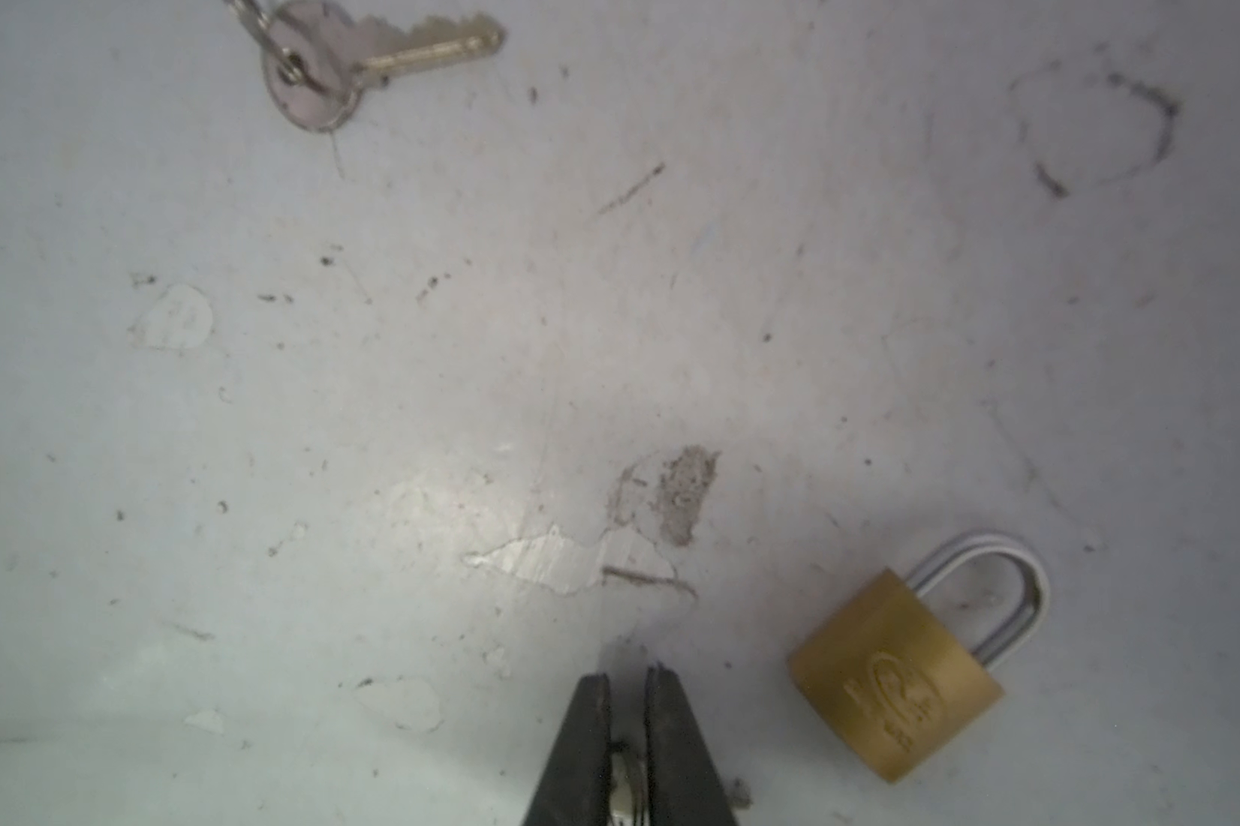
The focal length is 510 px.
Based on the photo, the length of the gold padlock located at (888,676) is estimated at 1.7 in.
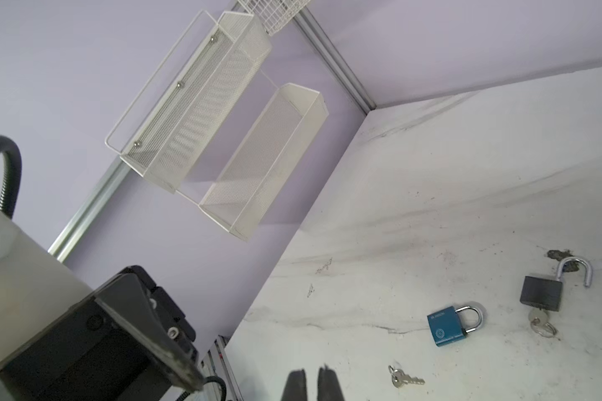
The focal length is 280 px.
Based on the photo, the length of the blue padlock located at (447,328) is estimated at 2.5 in.
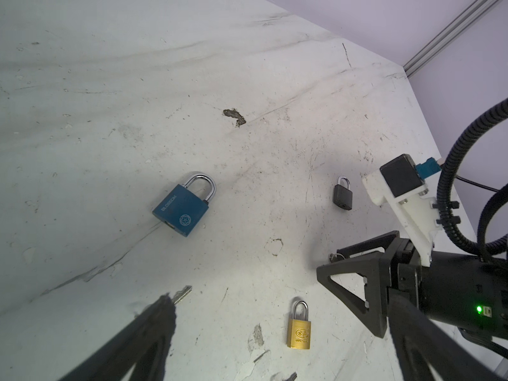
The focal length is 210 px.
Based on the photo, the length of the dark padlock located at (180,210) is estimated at 2.6 in.
